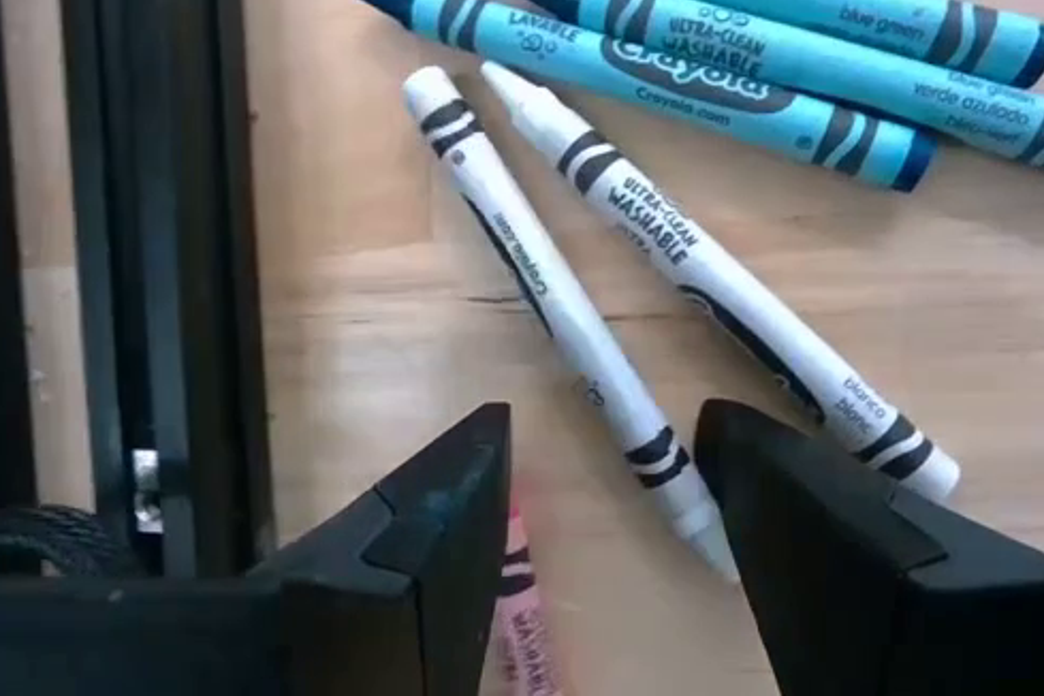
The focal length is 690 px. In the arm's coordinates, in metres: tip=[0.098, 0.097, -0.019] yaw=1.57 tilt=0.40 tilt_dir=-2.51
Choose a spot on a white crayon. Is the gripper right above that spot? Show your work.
White crayon: at (859, 419)
Going straight down, the gripper lands at: (621, 438)
Error right in the picture ~ 0.035 m
Error up in the picture ~ 0.005 m
Picture right, in the arm's axes = (cos(yaw), sin(yaw)) = (cos(1.57), sin(1.57)) = (0.001, 1.000)
Picture up, in the arm's axes = (-sin(yaw), cos(yaw)) = (-1.000, 0.001)
Move = error right * picture right + error up * picture up = 0.035 * (0.001, 1.000) + 0.005 * (-1.000, 0.001) = (-0.005, 0.035) m
Goal = tip + move = (0.098, 0.097) + (-0.005, 0.035) = (0.093, 0.132) m
Distance to move = sqrt((-0.005)**2 + 0.035**2) = 0.035 m
Lined up (within 0.02 m)? 0.035 >= 0.02, so no
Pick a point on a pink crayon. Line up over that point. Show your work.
Pink crayon: at (522, 630)
Going straight down, the gripper lands at: (621, 438)
Error right in the picture ~ -0.017 m
Error up in the picture ~ -0.033 m
Picture right, in the arm's axes = (cos(yaw), sin(yaw)) = (cos(1.57), sin(1.57)) = (0.001, 1.000)
Picture up, in the arm's axes = (-sin(yaw), cos(yaw)) = (-1.000, 0.001)
Move = error right * picture right + error up * picture up = -0.017 * (0.001, 1.000) + (-0.033) * (-1.000, 0.001) = (0.033, -0.017) m
Goal = tip + move = (0.098, 0.097) + (0.033, -0.017) = (0.131, 0.080) m
Distance to move = sqrt(0.033**2 + (-0.017)**2) = 0.037 m
Already lined up (within 0.02 m)? 0.037 >= 0.02, so no
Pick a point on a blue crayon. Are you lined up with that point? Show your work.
Blue crayon: at (782, 120)
Going straight down, the gripper lands at: (621, 438)
Error right in the picture ~ 0.024 m
Error up in the picture ~ 0.047 m
Picture right, in the arm's axes = (cos(yaw), sin(yaw)) = (cos(1.57), sin(1.57)) = (0.001, 1.000)
Picture up, in the arm's axes = (-sin(yaw), cos(yaw)) = (-1.000, 0.001)
Move = error right * picture right + error up * picture up = 0.024 * (0.001, 1.000) + 0.047 * (-1.000, 0.001) = (-0.047, 0.024) m
Goal = tip + move = (0.098, 0.097) + (-0.047, 0.024) = (0.051, 0.121) m
Distance to move = sqrt((-0.047)**2 + 0.024**2) = 0.053 m
Lined up (within 0.02 m)? 0.053 >= 0.02, so no
